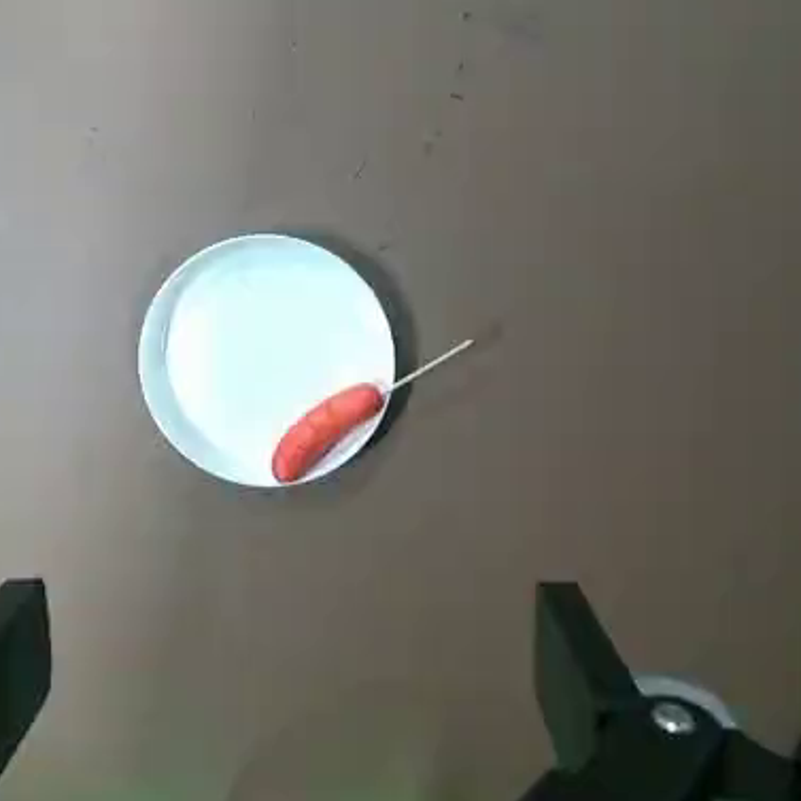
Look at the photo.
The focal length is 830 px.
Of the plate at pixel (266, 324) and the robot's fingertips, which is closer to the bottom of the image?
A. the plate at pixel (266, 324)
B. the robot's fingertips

B

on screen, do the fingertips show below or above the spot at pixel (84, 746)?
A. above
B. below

A

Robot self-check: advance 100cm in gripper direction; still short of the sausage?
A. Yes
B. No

B

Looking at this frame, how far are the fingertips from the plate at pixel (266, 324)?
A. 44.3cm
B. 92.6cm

A

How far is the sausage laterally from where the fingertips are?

0.7cm to the right

